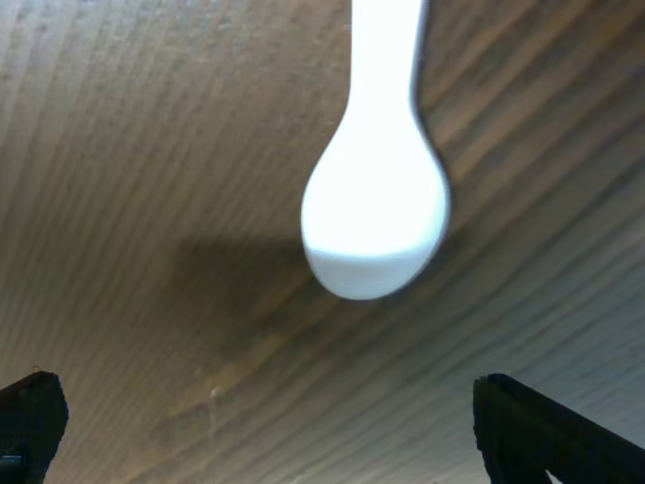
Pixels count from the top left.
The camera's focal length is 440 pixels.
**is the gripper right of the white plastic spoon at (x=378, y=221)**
no

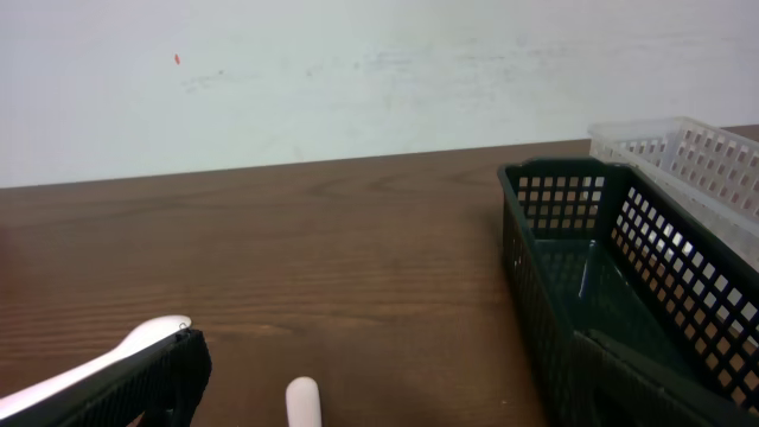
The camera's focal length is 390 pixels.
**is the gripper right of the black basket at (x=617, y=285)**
no

